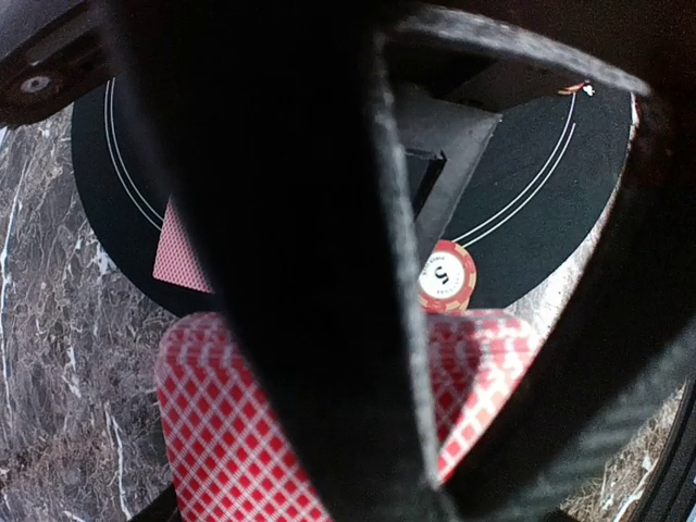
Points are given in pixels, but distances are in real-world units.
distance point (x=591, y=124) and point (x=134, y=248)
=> 34.2cm
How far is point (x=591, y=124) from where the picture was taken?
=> 20.9cm
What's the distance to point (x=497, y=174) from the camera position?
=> 21.6cm
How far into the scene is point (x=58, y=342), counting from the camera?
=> 25.6cm
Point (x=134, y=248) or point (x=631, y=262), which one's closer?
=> point (x=631, y=262)
